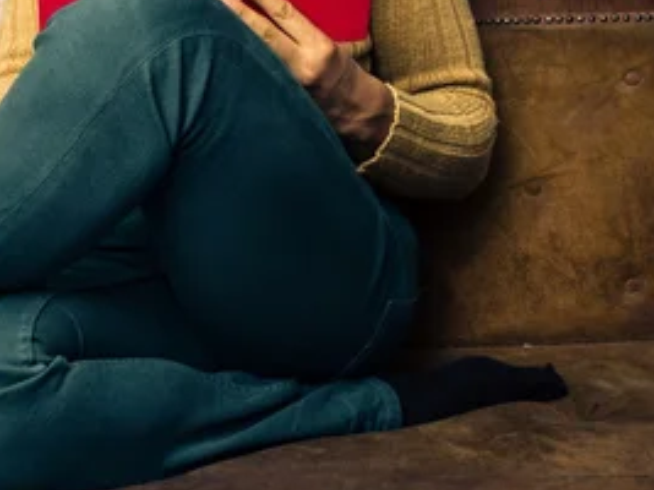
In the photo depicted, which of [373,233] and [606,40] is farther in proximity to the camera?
[606,40]

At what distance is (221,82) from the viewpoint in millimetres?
1026

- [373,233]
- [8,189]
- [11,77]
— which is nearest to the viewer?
[8,189]

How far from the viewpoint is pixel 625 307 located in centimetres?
166

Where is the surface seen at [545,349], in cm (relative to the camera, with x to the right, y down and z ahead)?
(28, 13, 162)

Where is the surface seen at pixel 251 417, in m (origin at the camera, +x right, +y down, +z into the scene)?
(-0.07, 0.17, 1.17)

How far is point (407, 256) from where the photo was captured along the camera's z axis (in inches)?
51.8

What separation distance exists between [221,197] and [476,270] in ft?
2.16

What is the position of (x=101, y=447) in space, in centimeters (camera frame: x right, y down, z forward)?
(-20, 18, 104)

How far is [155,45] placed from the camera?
1.00m

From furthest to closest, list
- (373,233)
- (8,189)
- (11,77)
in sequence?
(11,77), (373,233), (8,189)

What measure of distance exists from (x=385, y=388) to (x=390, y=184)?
0.24 m

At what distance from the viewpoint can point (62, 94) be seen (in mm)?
999

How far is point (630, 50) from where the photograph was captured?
5.53 ft

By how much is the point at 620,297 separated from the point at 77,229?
2.88 feet

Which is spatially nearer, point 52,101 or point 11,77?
point 52,101

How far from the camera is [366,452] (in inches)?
45.5

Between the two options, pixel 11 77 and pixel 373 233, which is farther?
pixel 11 77

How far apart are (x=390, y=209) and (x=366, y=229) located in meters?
0.21

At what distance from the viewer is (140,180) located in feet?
3.35

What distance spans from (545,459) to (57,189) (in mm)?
504

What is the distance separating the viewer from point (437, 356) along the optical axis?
1578mm

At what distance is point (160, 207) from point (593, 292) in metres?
0.76
